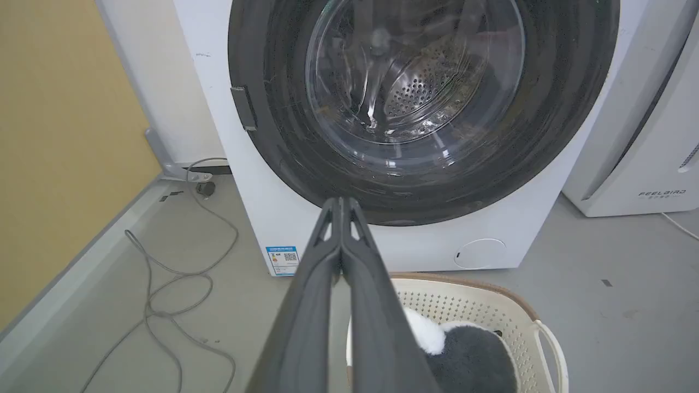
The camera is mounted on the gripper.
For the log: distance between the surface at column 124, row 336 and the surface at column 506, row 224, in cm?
Around 89.5 centimetres

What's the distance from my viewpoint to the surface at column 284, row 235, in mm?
Around 571 millimetres

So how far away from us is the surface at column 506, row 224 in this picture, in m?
Around 0.543 metres

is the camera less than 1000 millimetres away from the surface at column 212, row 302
Yes

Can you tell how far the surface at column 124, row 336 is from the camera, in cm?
Around 60.3 centimetres

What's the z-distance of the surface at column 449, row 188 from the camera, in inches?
Around 17.7 inches

